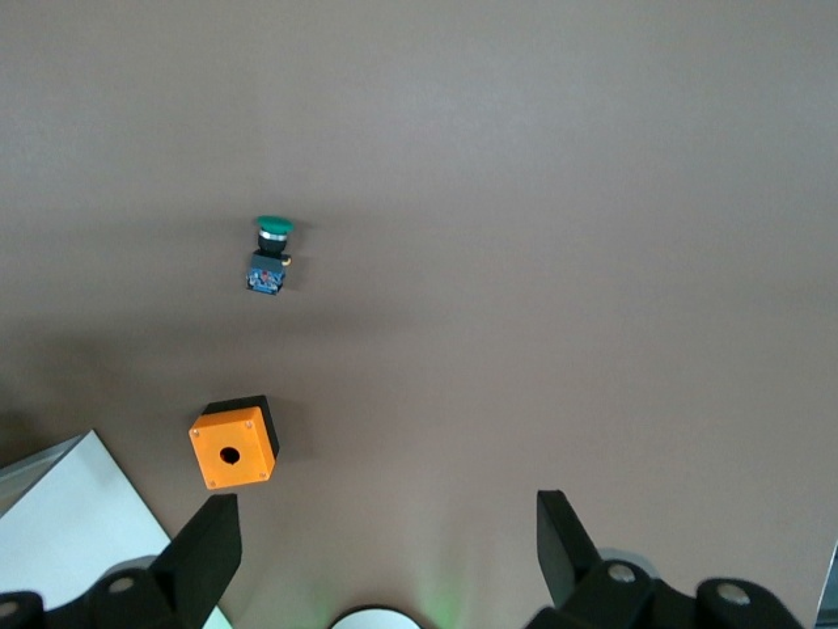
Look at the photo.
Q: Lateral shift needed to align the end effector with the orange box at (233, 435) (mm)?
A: left by 192 millimeters
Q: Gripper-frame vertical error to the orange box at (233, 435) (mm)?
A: down by 116 millimeters
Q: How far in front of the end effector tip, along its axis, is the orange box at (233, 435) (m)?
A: about 0.381 meters
